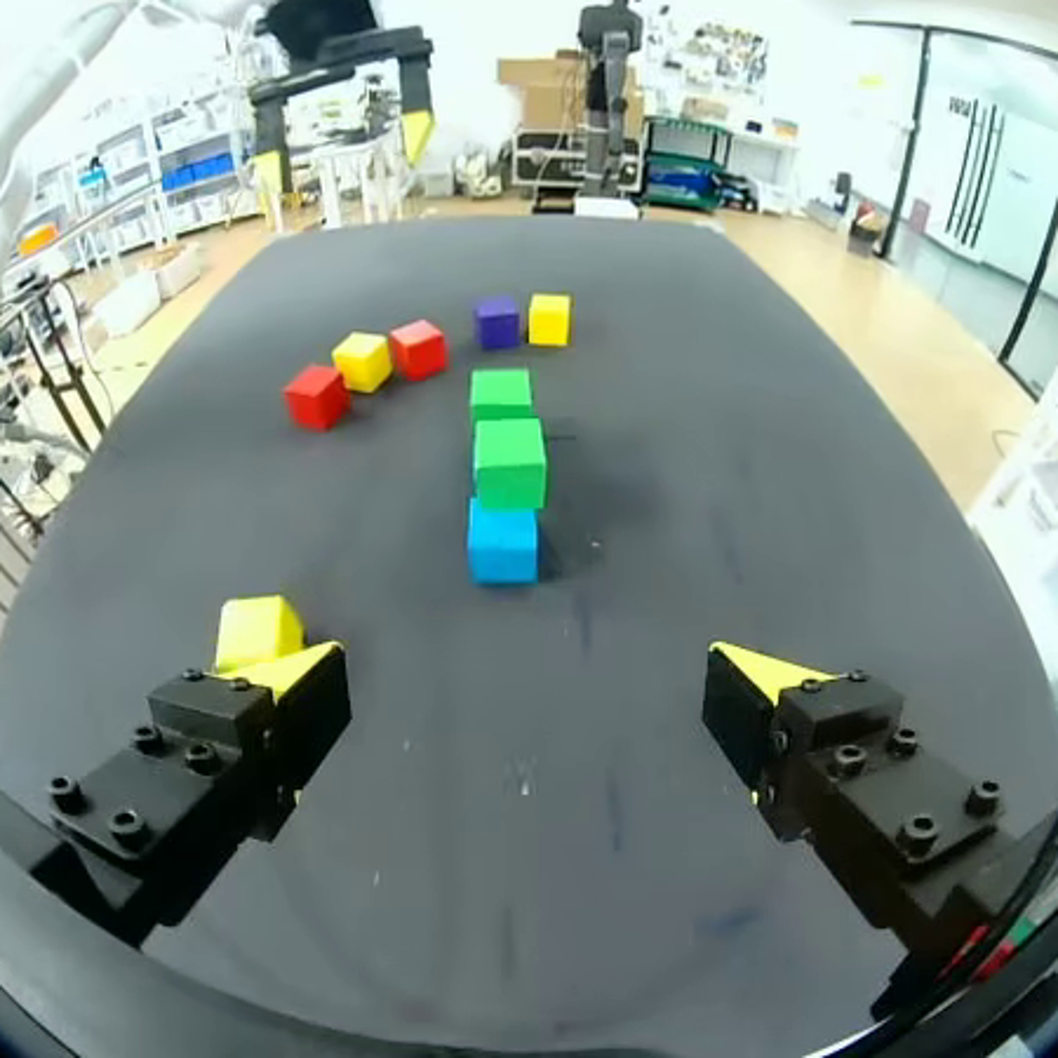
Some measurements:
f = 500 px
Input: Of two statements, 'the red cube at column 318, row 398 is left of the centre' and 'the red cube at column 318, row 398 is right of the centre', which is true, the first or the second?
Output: The first.
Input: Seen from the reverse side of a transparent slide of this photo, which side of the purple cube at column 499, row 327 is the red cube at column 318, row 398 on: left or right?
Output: Right.
